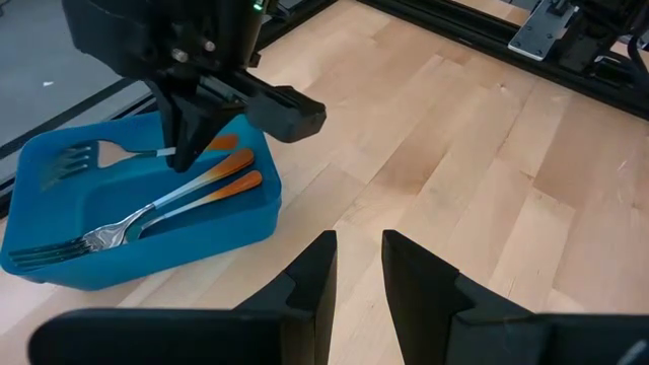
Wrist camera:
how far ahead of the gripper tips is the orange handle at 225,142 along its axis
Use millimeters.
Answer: 222 mm
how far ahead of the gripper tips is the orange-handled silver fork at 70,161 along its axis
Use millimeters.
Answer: 171 mm
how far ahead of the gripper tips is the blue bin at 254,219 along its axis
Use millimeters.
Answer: 136 mm
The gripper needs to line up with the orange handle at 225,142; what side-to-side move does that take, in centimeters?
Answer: Left 11.2 cm
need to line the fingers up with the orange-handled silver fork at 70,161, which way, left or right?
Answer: Left
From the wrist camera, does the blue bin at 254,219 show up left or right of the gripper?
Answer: Left
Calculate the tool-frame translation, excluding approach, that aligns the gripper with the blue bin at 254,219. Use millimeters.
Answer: Left 68 mm; down 57 mm
